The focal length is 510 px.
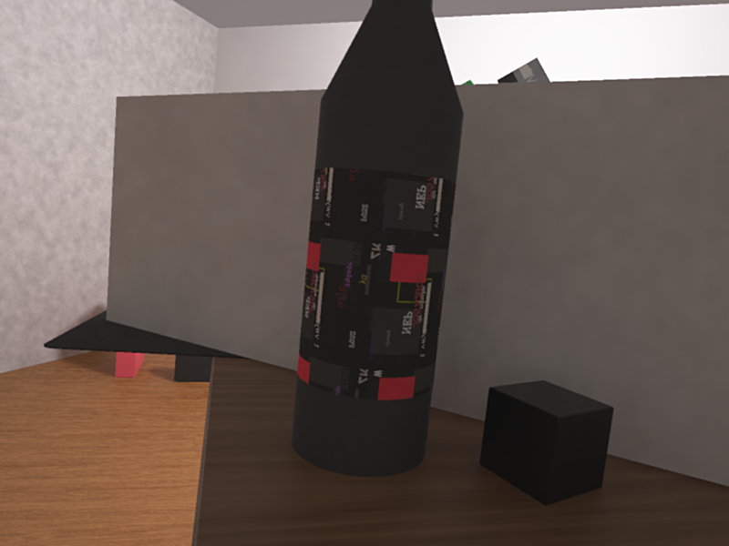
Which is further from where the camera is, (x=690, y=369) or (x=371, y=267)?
(x=690, y=369)

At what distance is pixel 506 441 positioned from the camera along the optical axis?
26.4cm

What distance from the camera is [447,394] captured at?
0.352m

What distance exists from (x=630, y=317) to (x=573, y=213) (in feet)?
0.226

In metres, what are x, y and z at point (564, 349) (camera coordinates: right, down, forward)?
(0.123, 0.048, 0.316)

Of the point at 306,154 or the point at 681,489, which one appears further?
the point at 306,154

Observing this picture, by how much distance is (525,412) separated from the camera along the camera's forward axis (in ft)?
0.834

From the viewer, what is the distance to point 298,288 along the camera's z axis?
1.332ft

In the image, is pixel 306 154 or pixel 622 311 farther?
pixel 306 154

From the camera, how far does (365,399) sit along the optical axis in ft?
0.820

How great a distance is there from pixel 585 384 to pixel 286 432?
0.182m

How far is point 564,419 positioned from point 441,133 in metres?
0.147

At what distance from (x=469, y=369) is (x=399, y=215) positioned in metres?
0.148

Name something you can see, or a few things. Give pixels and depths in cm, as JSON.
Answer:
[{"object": "cube", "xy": [546, 439], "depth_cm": 24.3}]

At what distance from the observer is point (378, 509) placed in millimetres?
227

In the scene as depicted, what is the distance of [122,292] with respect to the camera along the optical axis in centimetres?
50.3

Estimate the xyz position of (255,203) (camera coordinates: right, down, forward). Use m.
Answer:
(-0.090, -0.057, 0.422)

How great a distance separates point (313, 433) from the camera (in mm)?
261
